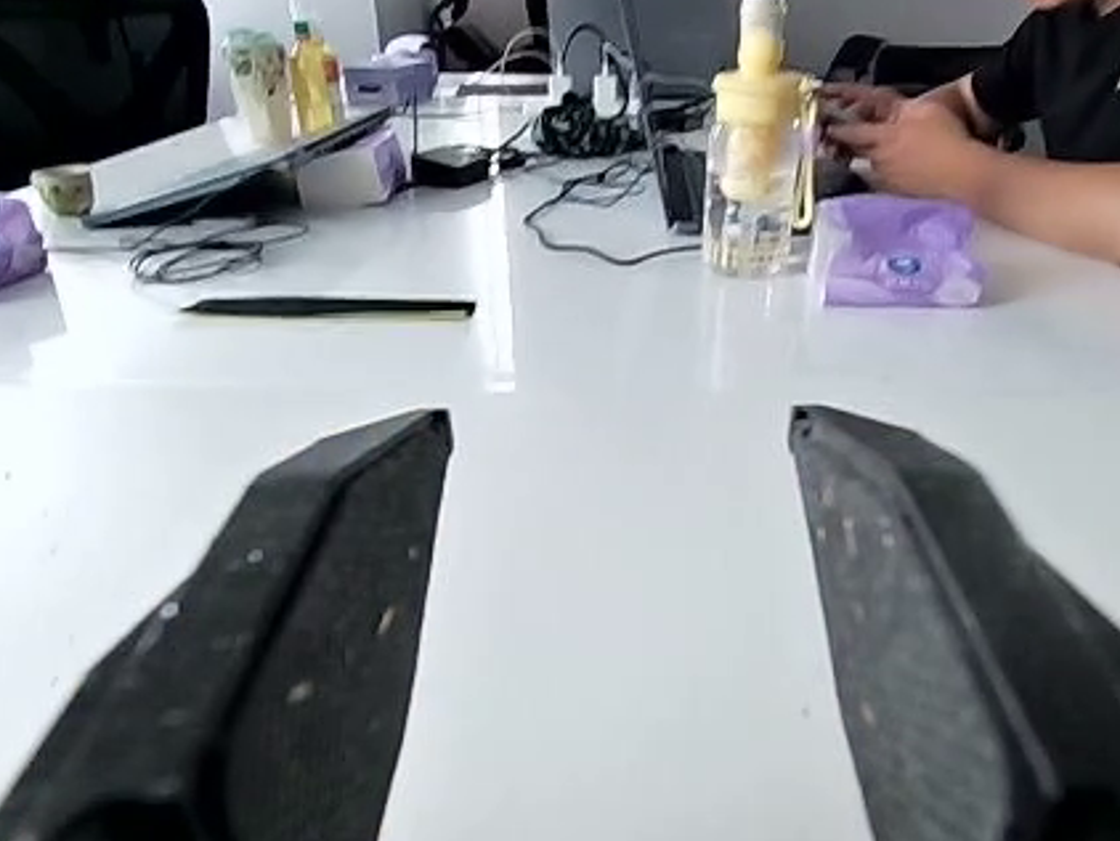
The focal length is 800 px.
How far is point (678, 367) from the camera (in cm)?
52.9
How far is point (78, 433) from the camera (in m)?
0.45
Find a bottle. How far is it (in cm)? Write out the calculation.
Pixel: (760, 136)
Endpoints: (713, 133), (808, 137)
Apparent span = sqrt((808 - 713)**2 + (137 - 133)**2) = 95 px
Actual span ~ 7.6 cm
Depth = focal length * actual span / apparent span = 800 * 7.6 / 95 = 64.0 cm
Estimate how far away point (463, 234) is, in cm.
78.7
